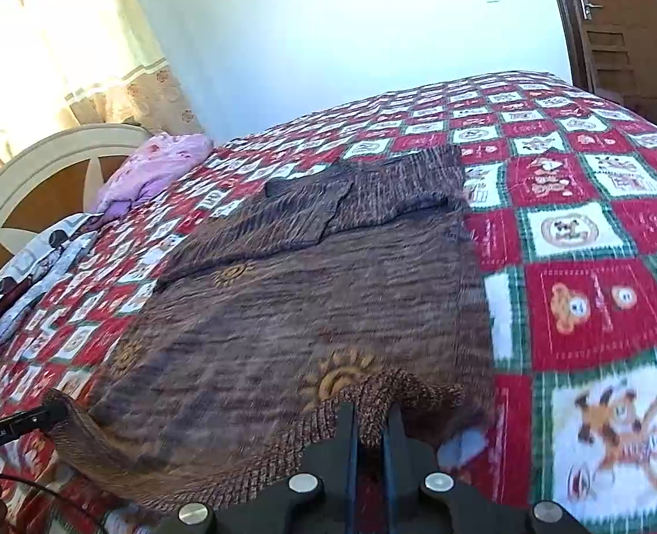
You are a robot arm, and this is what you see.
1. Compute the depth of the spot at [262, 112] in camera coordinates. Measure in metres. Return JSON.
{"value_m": 2.452}
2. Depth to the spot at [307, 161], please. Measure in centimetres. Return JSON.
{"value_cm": 68.7}
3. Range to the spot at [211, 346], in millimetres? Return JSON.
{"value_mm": 293}
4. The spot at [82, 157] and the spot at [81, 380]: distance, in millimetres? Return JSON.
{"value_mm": 1502}
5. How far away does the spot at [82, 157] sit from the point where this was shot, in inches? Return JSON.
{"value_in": 53.6}
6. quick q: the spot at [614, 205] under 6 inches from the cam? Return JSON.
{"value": false}
